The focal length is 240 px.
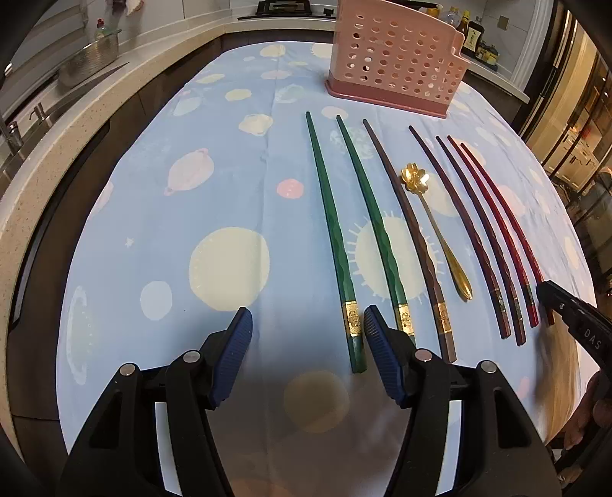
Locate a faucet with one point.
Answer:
(15, 138)

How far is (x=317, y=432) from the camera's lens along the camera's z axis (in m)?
0.094

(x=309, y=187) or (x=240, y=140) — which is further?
(x=240, y=140)

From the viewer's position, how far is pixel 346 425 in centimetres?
9.6

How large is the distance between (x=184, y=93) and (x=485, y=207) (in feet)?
1.330

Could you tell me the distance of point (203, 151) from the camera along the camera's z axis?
0.184 m

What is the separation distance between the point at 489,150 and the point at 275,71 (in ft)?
1.125

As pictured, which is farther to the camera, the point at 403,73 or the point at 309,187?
the point at 403,73

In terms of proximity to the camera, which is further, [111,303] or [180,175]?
[180,175]

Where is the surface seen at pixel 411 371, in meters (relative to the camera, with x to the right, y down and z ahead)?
(0.037, 0.043, 0.069)

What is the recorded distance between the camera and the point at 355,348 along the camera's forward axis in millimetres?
117

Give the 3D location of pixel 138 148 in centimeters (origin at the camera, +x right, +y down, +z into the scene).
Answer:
(-18.2, -10.8, 19.0)

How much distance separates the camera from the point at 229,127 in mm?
202

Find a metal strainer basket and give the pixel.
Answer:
[91,57]

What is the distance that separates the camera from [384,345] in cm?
8.7

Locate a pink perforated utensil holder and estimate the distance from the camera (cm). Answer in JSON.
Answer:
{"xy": [394, 64], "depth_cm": 20.4}

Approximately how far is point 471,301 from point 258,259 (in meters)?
0.149

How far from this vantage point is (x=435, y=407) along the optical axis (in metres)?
0.049

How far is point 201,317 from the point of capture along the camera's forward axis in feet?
0.390

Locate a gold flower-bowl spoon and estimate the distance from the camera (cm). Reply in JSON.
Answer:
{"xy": [436, 229], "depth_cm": 16.2}

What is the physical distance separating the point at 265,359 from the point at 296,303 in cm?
3.6
